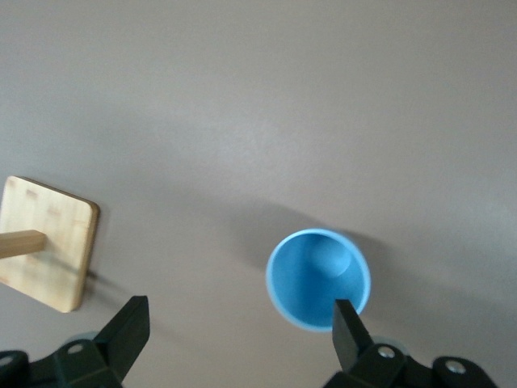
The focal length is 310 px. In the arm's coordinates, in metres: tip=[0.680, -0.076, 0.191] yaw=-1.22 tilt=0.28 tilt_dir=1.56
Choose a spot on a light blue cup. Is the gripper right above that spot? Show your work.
Light blue cup: at (317, 267)
Where the gripper would land: (283, 269)
Gap right in the image ≈ 0.021 m
Gap up in the image ≈ -0.014 m
Image right, in the arm's axes = (cos(yaw), sin(yaw)) = (cos(-1.22), sin(-1.22)) = (0.344, -0.939)
Image up, in the arm's axes = (-sin(yaw), cos(yaw)) = (0.939, 0.344)
Move = gap right * image right + gap up * image up = 0.021 * (0.344, -0.939) + (-0.014) * (0.939, 0.344) = (-0.006, -0.025) m
Goal = tip + move = (0.680, -0.076) + (-0.006, -0.025) = (0.674, -0.101) m
Length of the move = sqrt((-0.006)^2 + (-0.025)^2) = 0.026 m
Lined up (within 0.02 m)? 0.026 >= 0.02, so no
